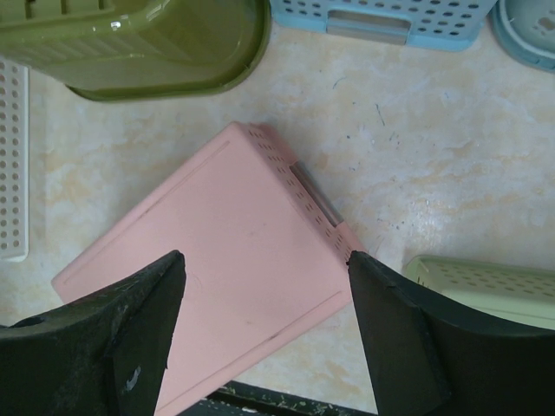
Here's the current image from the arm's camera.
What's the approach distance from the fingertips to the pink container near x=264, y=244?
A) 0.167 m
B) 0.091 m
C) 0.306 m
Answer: B) 0.091 m
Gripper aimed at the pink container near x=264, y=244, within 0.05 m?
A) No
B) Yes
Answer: A) No
